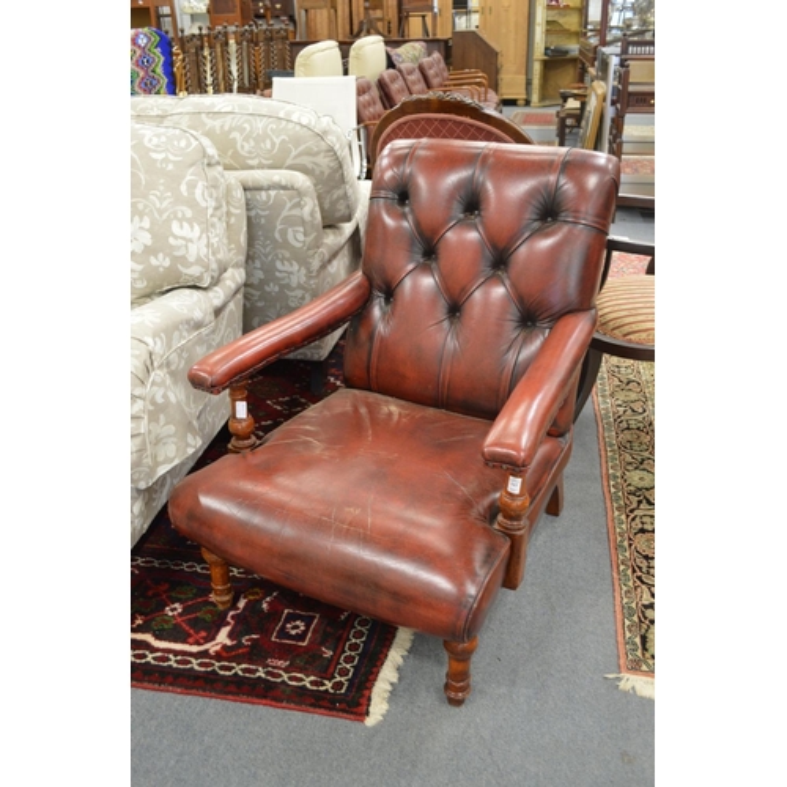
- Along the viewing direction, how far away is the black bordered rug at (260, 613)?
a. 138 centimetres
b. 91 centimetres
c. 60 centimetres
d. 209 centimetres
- d.
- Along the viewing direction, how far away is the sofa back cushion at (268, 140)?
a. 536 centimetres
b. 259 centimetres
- b.
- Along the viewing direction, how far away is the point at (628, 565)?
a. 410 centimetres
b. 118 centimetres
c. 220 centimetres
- c.
